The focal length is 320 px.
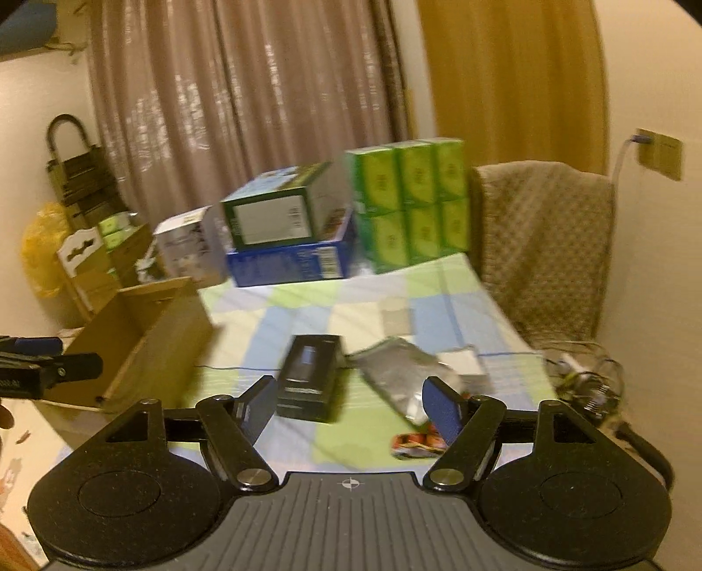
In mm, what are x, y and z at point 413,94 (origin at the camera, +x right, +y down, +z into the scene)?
(208, -683, 898)

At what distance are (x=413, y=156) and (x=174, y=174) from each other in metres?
1.605

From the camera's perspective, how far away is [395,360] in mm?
429

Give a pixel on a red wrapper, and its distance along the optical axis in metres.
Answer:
[417,442], 0.347 metres

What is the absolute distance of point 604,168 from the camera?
25.43 inches

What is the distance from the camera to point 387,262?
2.314ft

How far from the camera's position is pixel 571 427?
0.224ft

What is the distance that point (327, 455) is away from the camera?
14.64 inches

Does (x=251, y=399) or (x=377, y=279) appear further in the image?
(x=377, y=279)

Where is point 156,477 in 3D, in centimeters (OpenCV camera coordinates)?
(-3.8, 3.4, 5.0)

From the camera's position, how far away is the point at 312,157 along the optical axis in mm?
1567

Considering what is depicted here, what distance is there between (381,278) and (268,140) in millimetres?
1246

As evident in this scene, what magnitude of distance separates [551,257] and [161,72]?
2.062 m

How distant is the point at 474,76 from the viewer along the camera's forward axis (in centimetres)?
59.4

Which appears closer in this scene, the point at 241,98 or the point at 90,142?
the point at 241,98

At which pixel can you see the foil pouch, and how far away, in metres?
(404, 378), 0.396 metres

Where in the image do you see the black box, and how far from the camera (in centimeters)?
[309, 378], 43.3 centimeters

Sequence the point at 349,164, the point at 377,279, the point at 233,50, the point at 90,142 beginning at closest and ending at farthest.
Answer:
the point at 349,164 → the point at 377,279 → the point at 233,50 → the point at 90,142

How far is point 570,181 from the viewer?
0.653 metres

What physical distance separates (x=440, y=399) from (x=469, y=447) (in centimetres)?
4.3
